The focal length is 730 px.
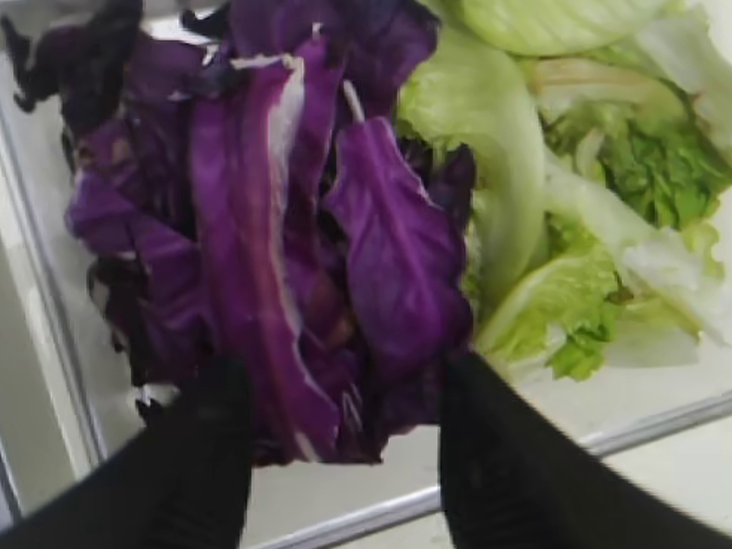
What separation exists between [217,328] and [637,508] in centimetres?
12.0

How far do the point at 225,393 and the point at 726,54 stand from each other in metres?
0.202

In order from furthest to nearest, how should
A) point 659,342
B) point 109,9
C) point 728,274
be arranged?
1. point 728,274
2. point 659,342
3. point 109,9

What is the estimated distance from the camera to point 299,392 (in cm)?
17.6

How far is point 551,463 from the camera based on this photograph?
0.275 feet

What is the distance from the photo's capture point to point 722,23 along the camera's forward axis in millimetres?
226

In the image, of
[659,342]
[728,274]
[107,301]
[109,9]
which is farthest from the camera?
[728,274]

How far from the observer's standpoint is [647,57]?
19.6 centimetres

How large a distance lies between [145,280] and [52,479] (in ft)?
0.220

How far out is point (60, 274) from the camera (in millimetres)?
193

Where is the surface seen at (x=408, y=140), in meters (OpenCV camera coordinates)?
(0.011, -0.034, 0.181)

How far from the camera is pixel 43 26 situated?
152 millimetres

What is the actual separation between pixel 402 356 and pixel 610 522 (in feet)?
0.381

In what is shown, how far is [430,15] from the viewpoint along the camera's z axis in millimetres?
173

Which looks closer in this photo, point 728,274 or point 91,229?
point 91,229

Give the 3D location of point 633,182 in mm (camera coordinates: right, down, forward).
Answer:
(74, -26, 205)

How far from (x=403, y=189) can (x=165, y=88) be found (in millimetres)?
62

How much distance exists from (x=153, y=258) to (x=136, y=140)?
0.091 feet

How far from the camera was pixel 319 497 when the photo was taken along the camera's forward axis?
0.224 metres

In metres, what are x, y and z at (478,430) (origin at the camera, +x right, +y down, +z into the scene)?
(0.014, 0.020, 0.096)

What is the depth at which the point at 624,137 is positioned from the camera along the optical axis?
0.199 metres

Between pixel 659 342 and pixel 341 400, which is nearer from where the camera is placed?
pixel 341 400

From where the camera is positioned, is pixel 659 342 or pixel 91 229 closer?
pixel 91 229
